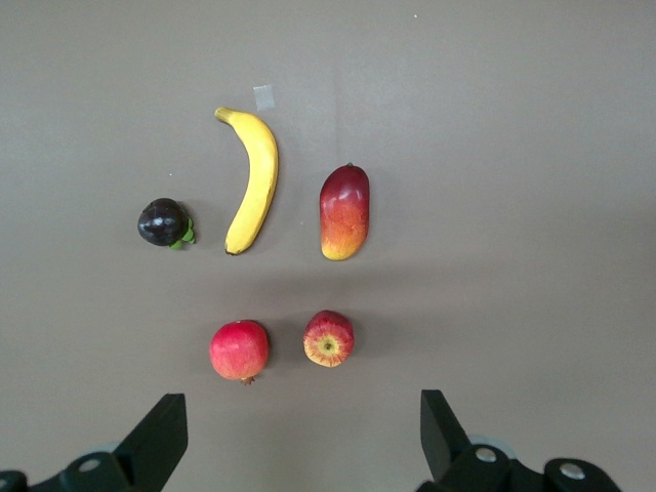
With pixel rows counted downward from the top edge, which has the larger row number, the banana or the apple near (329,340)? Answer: the apple
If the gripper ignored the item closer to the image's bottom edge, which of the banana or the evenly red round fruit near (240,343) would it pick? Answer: the banana
